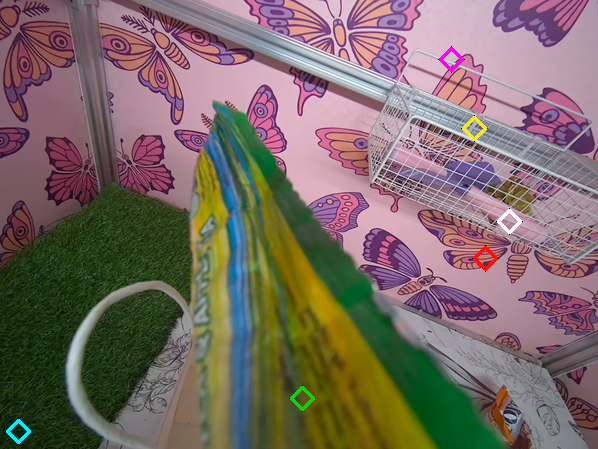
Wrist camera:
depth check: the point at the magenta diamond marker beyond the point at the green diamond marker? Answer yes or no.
yes

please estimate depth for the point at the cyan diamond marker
27.9 cm

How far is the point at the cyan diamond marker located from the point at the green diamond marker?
43.6 cm

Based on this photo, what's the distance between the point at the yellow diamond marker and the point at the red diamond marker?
30.4 cm

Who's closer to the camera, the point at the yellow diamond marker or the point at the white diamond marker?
the point at the white diamond marker

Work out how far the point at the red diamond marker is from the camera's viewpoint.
58.6 cm

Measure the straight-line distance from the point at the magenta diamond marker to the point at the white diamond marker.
23.6 cm

